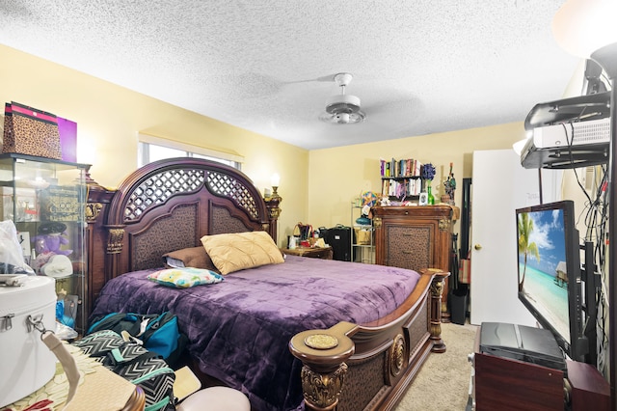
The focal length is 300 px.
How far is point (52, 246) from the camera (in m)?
1.909
